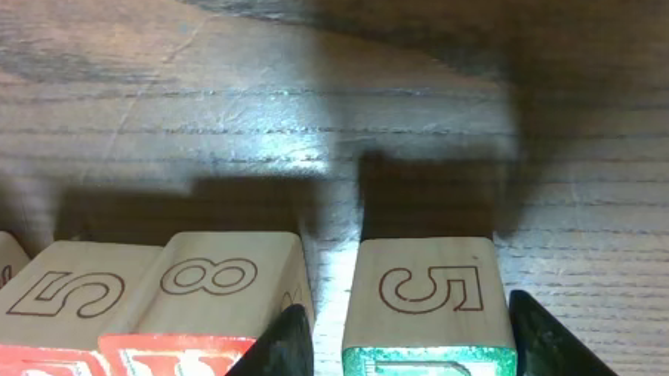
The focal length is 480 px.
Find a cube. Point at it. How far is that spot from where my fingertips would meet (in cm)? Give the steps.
Where the fingertips would meet: at (394, 338), depth ≈ 9.5 cm
Cube: at (427, 329), depth ≈ 8.3 cm
Forward = object depth - fingertip depth = 8.3 - 9.5 = -1.2 cm
Right of the fingertips ≈ 0.6 cm
Down from the fingertips ≈ -0.6 cm
Distance = √(forward² + right² + down²) = √((-1.2)² + 0.6² + (-0.6)²) = 1.5 cm
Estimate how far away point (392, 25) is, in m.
0.085
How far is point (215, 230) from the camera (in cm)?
10.8
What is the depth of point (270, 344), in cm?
7.6
